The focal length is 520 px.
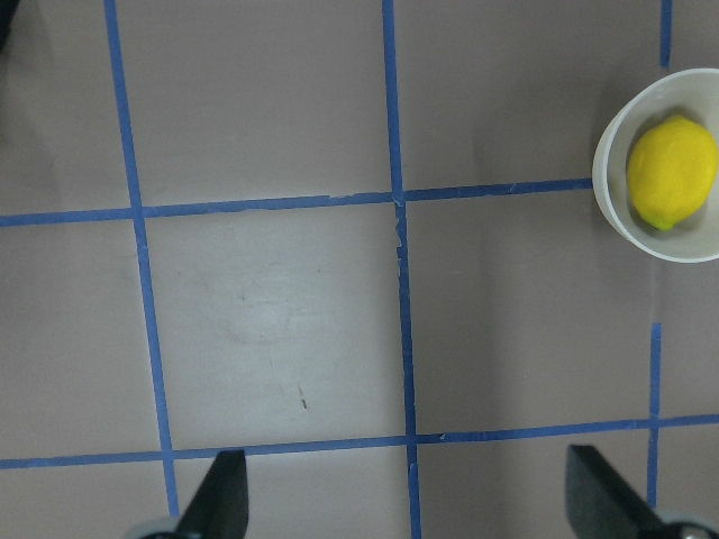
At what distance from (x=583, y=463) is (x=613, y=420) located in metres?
0.433

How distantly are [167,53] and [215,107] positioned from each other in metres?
0.060

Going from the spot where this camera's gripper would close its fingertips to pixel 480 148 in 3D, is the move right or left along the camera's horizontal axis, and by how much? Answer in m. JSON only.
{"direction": "right", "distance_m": 0.093}

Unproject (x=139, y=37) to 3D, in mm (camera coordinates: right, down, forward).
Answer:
(-192, -202, 449)

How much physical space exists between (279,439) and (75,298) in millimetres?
233

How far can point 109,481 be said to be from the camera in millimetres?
514

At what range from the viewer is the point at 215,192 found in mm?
471

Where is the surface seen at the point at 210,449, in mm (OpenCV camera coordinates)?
(-149, 174, 510)

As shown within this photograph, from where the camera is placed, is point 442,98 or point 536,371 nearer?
point 442,98

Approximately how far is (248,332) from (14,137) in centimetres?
27.1

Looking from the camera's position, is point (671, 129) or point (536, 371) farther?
point (536, 371)

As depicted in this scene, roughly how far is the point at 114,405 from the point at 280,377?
0.163m

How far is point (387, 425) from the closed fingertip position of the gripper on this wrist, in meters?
0.360

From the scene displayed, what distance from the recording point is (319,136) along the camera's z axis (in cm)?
46.4

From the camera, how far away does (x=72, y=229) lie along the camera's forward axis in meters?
0.474

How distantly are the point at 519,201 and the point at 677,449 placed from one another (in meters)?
0.298

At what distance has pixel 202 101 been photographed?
1.503 ft

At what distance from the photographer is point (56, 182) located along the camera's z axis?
0.468 meters

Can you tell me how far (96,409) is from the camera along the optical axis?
19.76 inches

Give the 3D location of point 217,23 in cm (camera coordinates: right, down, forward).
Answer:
(-12.5, -21.4, 44.8)

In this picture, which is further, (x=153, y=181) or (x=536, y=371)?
(x=536, y=371)

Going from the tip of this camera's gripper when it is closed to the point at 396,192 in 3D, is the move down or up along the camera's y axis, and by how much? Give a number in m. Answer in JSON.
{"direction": "up", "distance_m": 0.129}

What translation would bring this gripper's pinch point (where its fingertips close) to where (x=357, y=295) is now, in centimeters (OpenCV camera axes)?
(-1.7, -3.5, 32.7)

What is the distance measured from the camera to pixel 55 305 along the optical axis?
19.11 inches

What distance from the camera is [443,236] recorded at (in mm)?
479
